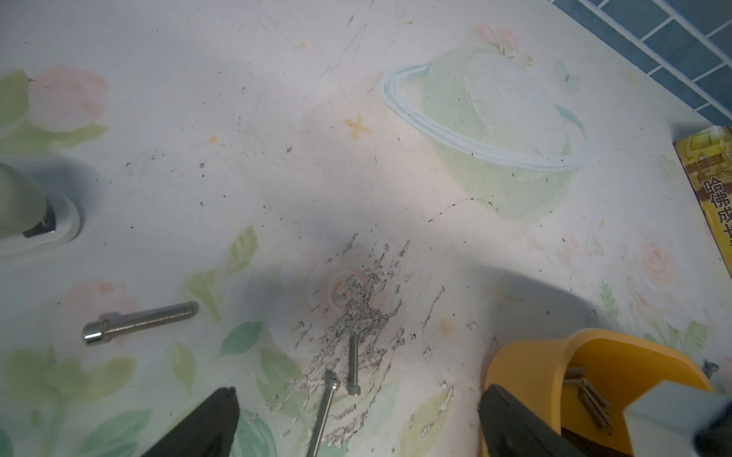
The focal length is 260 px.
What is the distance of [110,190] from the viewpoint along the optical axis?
6.14 inches

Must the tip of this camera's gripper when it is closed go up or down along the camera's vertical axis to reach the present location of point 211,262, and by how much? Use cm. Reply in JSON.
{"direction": "up", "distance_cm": 4.0}

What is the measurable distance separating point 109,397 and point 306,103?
0.714 ft

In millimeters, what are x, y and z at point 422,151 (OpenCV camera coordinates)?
(60, -79, 235)

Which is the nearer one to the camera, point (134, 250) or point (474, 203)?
point (134, 250)

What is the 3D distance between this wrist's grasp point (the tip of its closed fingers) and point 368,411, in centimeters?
9.6

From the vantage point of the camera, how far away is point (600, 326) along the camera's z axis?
255 mm

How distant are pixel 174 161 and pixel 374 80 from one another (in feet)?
0.578

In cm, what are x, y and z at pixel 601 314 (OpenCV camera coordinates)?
(24.7, 6.6, 25.9)

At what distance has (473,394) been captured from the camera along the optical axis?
0.197 meters

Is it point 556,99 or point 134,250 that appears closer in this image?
point 134,250

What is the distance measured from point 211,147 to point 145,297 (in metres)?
0.099

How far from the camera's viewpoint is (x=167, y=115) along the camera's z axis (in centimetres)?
17.5

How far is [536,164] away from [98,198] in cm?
37.6

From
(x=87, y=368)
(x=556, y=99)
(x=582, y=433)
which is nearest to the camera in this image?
(x=87, y=368)

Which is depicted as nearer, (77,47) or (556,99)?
(77,47)

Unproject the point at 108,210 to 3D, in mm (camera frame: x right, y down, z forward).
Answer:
(-149, -19, 153)

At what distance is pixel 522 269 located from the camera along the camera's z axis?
24.0 centimetres

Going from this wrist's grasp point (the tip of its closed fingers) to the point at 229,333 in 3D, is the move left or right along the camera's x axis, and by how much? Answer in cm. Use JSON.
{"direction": "left", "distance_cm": 7.9}

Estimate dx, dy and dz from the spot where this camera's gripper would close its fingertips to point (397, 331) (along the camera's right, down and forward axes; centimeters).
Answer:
(2.9, 1.0, 9.6)

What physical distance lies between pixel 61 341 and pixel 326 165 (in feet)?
0.599

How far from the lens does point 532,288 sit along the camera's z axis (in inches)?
9.39

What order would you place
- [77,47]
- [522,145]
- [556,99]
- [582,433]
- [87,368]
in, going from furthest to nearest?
[556,99] > [522,145] > [582,433] > [77,47] > [87,368]

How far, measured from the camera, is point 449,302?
0.209m

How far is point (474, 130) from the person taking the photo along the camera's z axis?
0.260 meters

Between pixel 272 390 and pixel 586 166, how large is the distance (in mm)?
398

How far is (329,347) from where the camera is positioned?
0.175 metres
